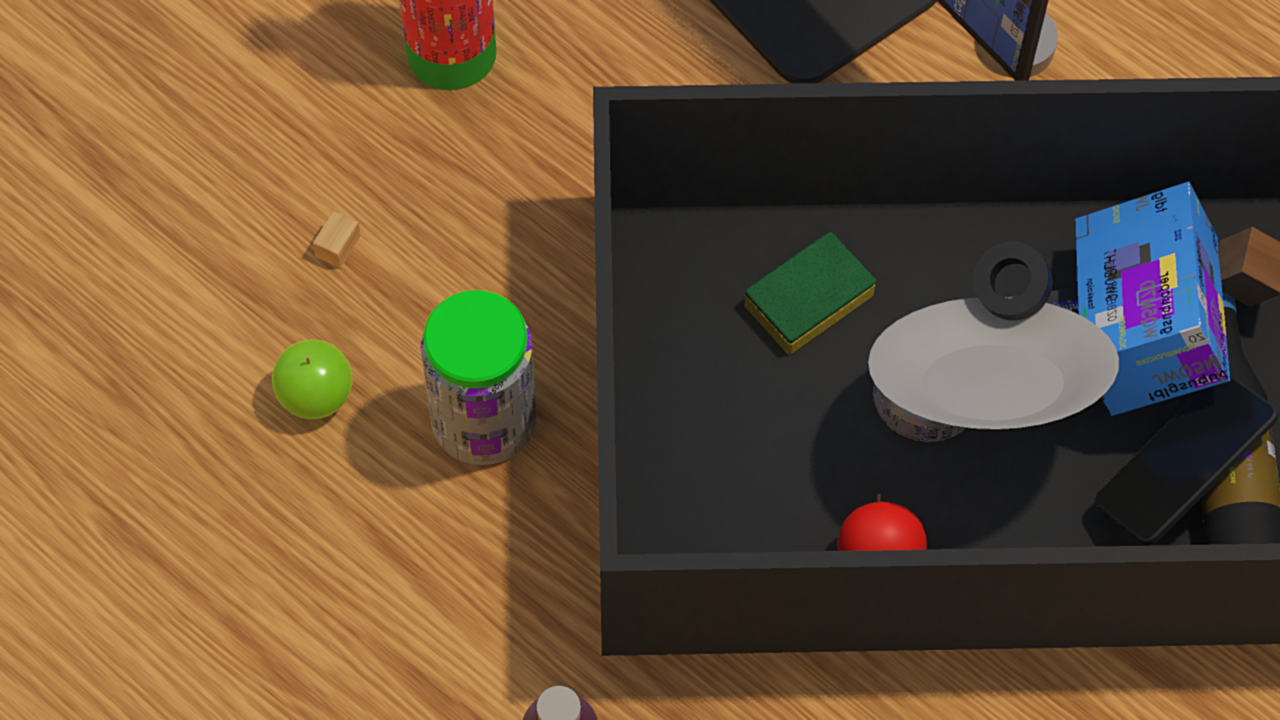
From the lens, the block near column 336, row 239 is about 2.23 meters away.
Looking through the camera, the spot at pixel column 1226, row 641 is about 2.10 meters away.
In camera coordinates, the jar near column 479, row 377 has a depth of 2.04 meters.
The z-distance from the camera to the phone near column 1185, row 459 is 2.10 meters.
